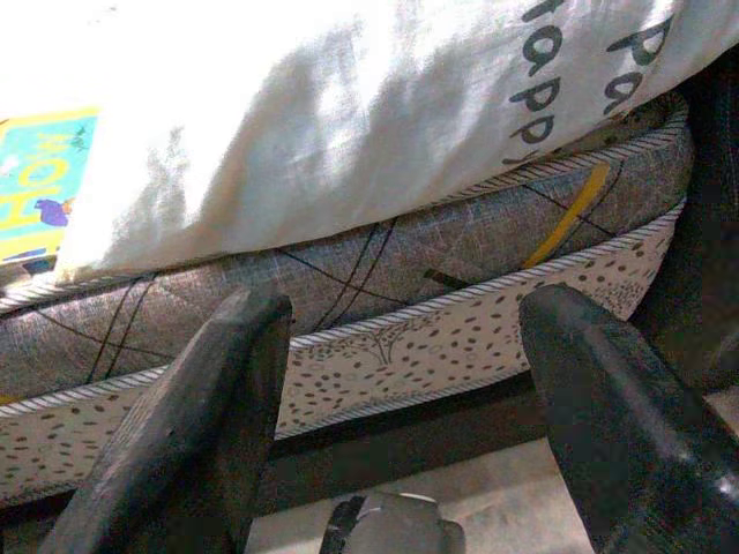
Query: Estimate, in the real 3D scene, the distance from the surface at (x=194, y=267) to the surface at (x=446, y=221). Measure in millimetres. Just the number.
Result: 144
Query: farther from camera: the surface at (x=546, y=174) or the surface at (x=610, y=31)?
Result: surface at (x=546, y=174)
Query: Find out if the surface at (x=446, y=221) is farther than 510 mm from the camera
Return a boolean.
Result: false
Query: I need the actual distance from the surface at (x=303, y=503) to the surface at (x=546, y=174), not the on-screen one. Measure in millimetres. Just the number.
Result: 467
